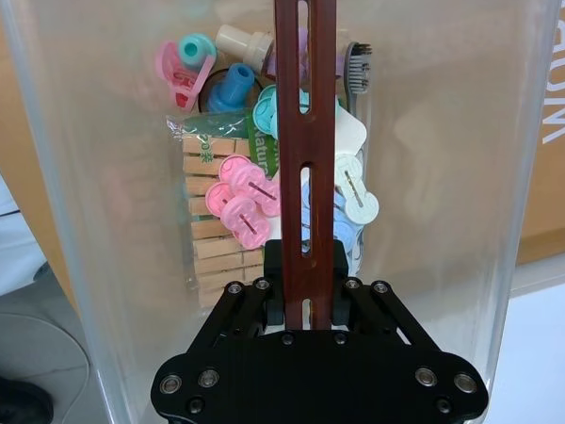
Prompt: What depth would a depth sensor at the camera report for the surface at (x=77, y=415)?
Response: 101.8 cm

Prompt: Give the depth of the surface at (x=529, y=358) relative to the camera.
Response: 38.5 cm

Prompt: please estimate depth for the surface at (x=449, y=382)
Response: 10.7 cm

Prompt: Does the surface at (x=59, y=382) sit beyond the 44 cm mark from the camera?
Response: Yep

